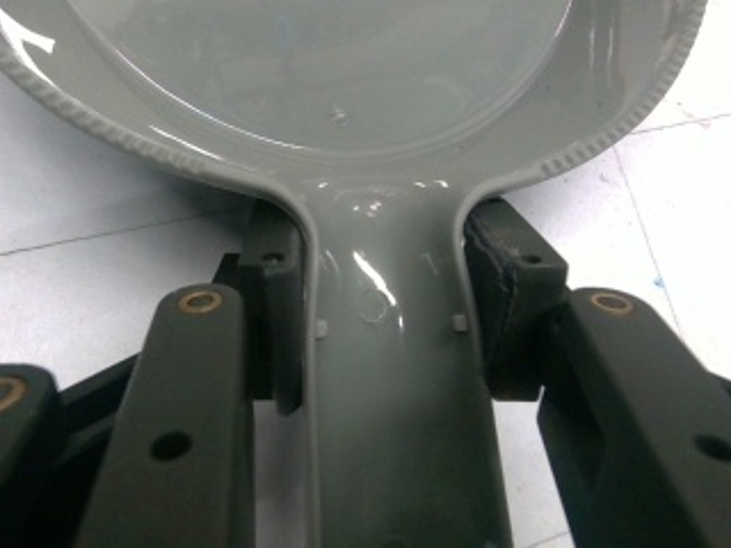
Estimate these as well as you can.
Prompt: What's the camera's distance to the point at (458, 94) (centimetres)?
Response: 12.3

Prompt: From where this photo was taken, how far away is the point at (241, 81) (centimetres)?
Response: 11.3

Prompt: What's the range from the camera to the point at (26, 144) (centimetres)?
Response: 10.6

